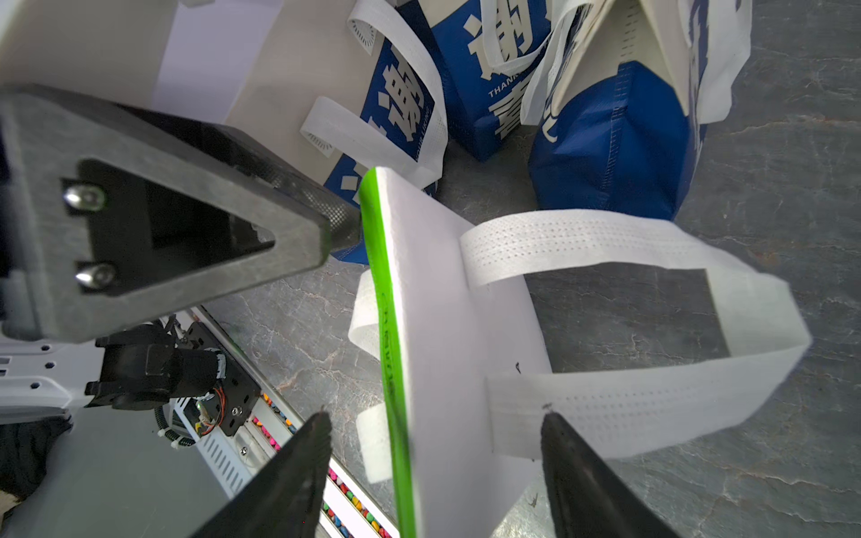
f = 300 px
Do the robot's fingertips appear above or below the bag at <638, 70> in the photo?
The robot's fingertips appear below the bag at <638, 70> in the photo.

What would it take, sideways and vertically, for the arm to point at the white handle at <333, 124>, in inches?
The end effector points straight at the white handle at <333, 124> after shifting 2.7 inches to the left and 2.9 inches up.

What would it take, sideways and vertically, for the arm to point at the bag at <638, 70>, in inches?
The end effector points straight at the bag at <638, 70> after shifting 5.0 inches to the right and 4.1 inches up.

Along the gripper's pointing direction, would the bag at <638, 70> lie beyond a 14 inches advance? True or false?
False.

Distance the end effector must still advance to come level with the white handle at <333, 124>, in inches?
The along-axis distance from the fingertips to the white handle at <333, 124> works out to 6.2 inches.

